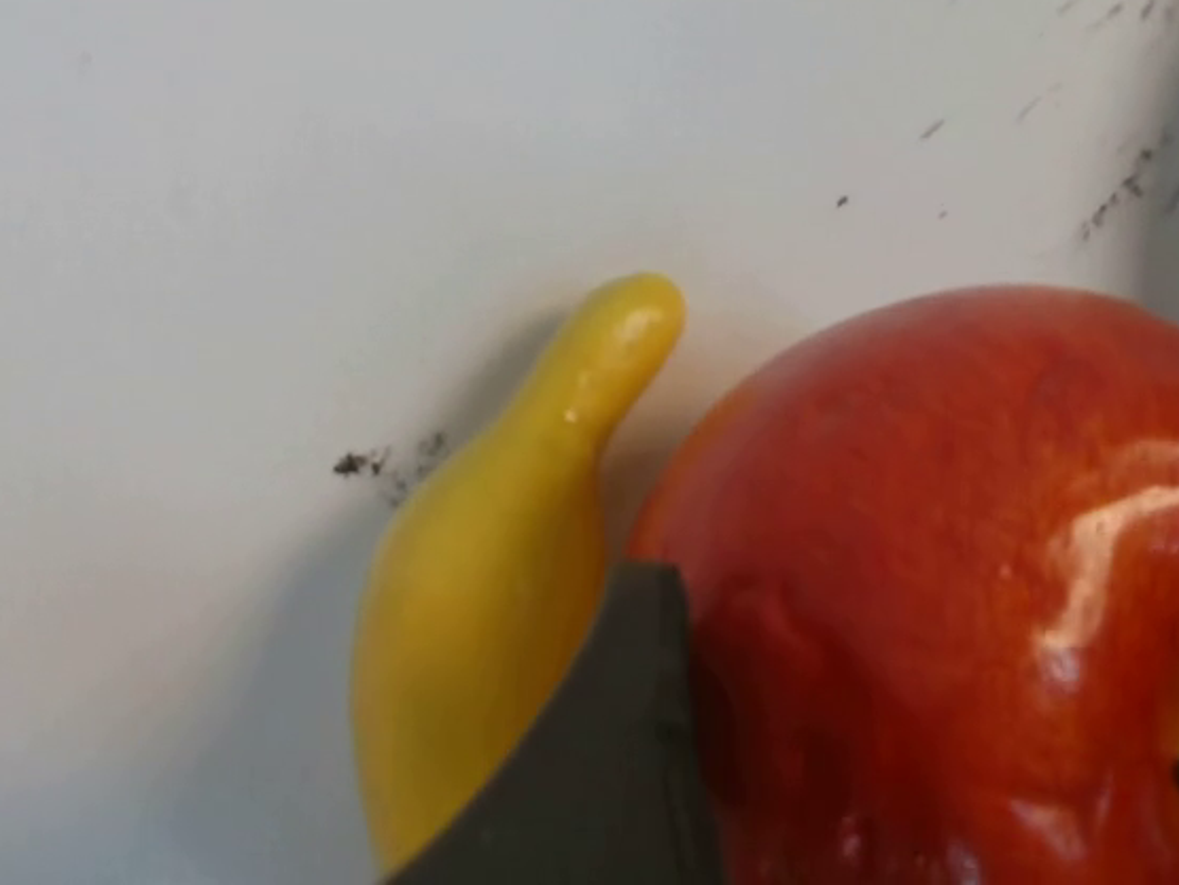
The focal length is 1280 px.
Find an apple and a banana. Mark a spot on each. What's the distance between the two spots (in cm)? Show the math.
Apple: at (974, 535), depth ~ 9.3 cm
Banana: at (484, 586), depth ~ 14.8 cm
Difference in the image plane ~ 4.2 cm
Depth difference = 14.8 - 9.3 = 5.5 cm
Total distance = sqrt(difference in the image plane**2 + depth difference**2) = sqrt(4.2**2 + 5.5**2) = 6.9 cm
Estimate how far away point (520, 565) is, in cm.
14.9
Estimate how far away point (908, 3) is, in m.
0.183
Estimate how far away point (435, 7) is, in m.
0.184
